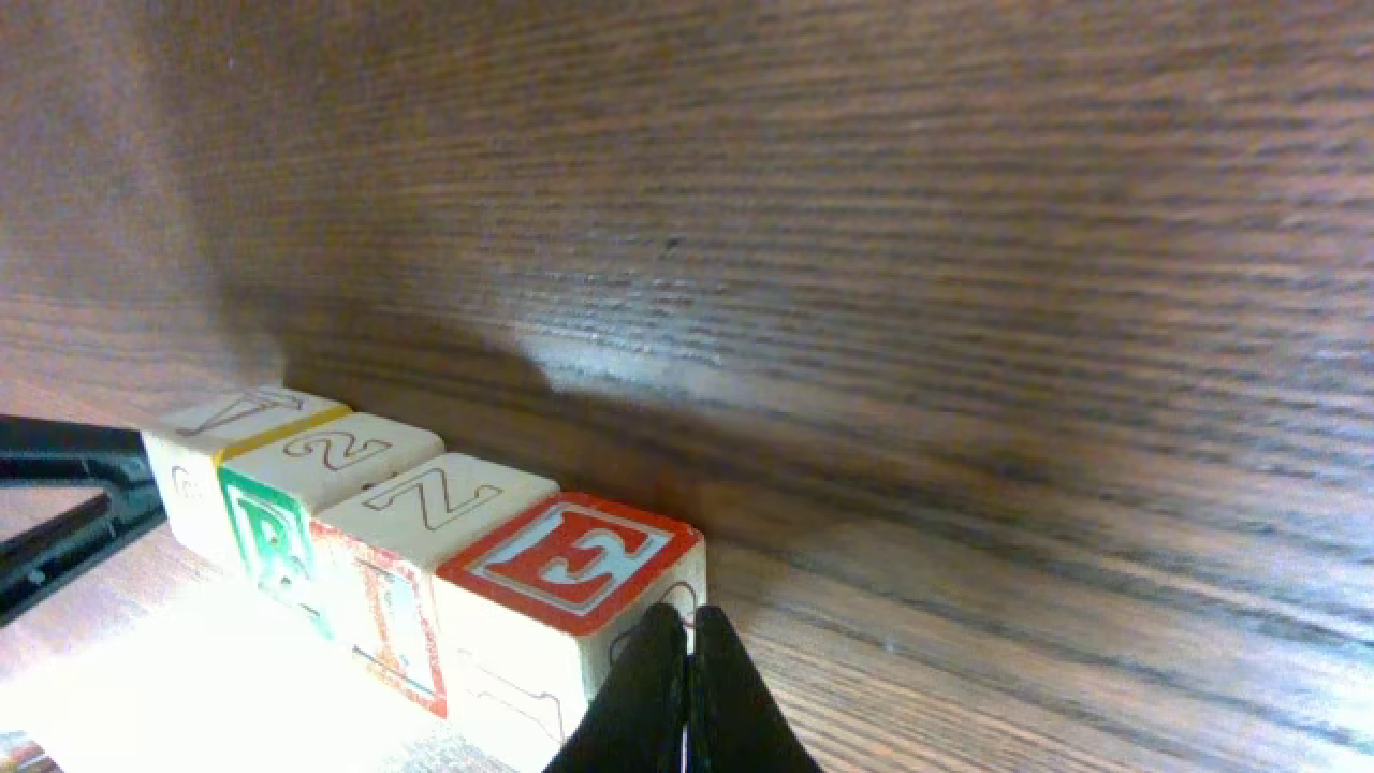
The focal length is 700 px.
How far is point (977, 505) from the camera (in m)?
0.084
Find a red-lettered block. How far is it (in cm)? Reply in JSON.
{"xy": [546, 589], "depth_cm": 9.6}
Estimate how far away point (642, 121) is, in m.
0.094
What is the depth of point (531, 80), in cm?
10.1
